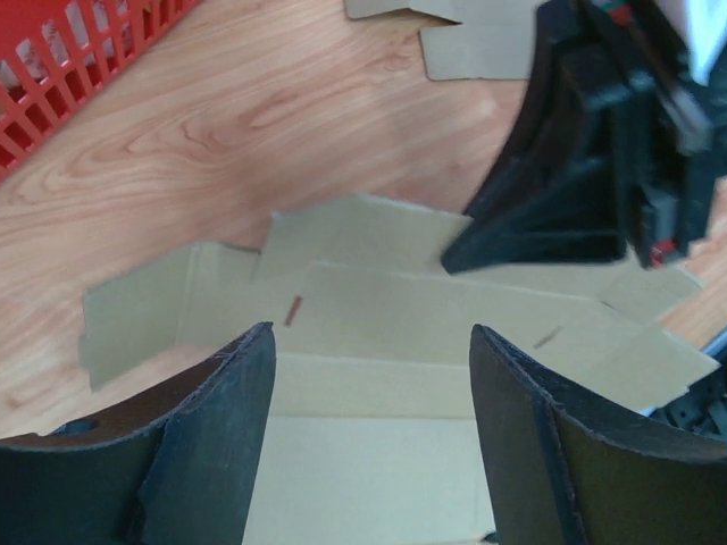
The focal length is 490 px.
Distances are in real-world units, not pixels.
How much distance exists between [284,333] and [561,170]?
16.8 cm

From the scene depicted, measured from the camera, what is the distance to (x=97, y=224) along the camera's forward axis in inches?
12.79

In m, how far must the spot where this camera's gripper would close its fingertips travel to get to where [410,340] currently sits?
0.146

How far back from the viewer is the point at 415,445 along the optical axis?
364mm

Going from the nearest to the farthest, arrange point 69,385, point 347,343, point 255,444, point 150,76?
1. point 255,444
2. point 347,343
3. point 69,385
4. point 150,76

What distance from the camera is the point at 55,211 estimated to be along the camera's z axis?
31.9 centimetres

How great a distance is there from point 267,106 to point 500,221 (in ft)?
0.776

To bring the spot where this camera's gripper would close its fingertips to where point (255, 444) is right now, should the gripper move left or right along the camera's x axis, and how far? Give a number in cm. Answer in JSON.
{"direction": "left", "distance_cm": 3.0}

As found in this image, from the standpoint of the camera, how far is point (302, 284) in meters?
0.239

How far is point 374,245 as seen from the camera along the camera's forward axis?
223mm

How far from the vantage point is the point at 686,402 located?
1.406 feet

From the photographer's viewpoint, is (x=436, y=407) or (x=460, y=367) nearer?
(x=460, y=367)

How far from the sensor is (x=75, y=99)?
1.023 ft

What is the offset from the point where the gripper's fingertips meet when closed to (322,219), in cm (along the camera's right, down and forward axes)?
(-2.0, -4.1, 5.7)

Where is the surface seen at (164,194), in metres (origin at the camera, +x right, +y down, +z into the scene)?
(-0.136, -0.053, 0.339)

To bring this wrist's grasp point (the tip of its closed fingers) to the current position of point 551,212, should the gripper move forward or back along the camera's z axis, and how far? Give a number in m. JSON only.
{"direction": "forward", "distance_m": 0.046}

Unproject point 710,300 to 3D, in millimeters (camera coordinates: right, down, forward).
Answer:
(339, 27, 466)

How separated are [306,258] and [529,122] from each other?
0.361 ft

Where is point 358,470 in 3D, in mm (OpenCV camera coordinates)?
(-3, 142, 350)

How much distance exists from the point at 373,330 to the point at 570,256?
11.5 cm

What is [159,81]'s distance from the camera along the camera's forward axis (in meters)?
0.349

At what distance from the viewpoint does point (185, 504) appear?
0.079 m

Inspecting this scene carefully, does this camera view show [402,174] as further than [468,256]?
Yes

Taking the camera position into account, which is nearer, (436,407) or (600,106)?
(600,106)

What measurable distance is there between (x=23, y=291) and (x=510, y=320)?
30.0 centimetres

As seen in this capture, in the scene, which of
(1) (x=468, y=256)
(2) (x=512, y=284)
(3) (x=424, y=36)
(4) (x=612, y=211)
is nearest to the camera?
(4) (x=612, y=211)

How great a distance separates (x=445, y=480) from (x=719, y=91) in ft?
1.039
